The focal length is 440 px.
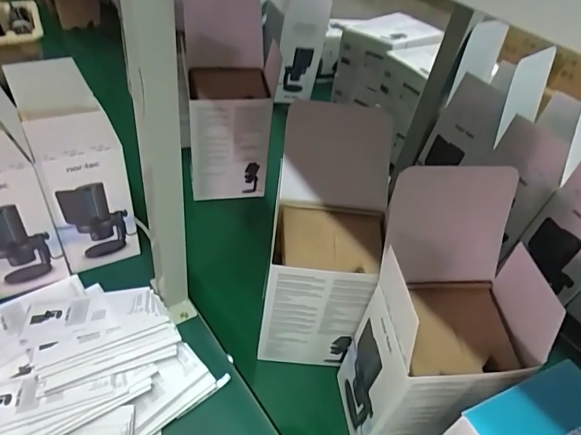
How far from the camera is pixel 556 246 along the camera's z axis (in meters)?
0.698

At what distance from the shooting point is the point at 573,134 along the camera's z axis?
2.026 feet

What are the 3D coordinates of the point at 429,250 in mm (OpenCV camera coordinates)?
(162, 38, 513)

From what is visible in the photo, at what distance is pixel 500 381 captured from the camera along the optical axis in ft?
1.488

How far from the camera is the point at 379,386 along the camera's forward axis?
1.649 ft

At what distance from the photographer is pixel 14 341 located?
0.613 metres

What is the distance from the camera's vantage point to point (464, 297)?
1.706 feet

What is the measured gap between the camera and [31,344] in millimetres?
604

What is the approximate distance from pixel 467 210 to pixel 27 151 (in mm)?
531

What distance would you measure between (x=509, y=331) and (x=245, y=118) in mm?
534

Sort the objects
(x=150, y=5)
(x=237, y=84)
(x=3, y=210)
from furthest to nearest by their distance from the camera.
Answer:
(x=237, y=84) > (x=3, y=210) > (x=150, y=5)

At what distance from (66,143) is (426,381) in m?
0.516

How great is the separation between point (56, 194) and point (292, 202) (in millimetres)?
330

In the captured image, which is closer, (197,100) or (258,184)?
(197,100)

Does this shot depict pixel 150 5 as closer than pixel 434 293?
Yes

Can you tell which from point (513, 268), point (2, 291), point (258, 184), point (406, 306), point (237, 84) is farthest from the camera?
point (258, 184)

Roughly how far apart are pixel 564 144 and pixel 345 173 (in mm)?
308

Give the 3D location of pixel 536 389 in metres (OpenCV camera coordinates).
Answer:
(0.235, 0.165, 0.425)

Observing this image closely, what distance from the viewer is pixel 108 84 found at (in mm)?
1476

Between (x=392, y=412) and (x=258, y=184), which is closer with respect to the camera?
(x=392, y=412)

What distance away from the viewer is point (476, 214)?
19.11 inches

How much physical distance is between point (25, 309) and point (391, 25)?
3.286 feet

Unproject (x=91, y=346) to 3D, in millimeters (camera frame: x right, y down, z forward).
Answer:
(-278, 181, 603)
